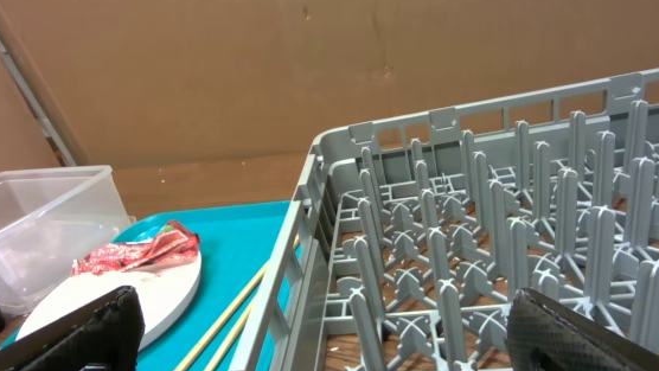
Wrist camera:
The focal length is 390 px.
* **the grey dish rack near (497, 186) offset from gripper (L/R) (cm; count right as positive):** +13
* **axial distance tip to the grey dish rack (cm):** 19
